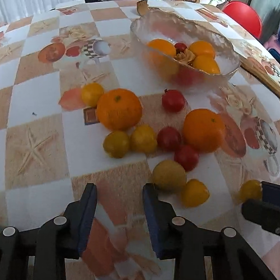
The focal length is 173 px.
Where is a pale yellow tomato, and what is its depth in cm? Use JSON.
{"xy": [169, 175], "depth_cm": 11.5}
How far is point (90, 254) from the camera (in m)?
0.106
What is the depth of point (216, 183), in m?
0.130
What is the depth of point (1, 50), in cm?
21.9
